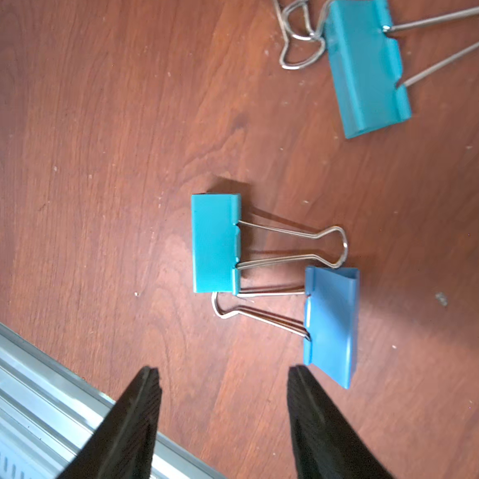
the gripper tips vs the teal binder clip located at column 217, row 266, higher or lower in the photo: lower
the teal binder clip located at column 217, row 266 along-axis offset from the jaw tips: 6 cm
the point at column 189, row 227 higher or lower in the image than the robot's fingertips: higher
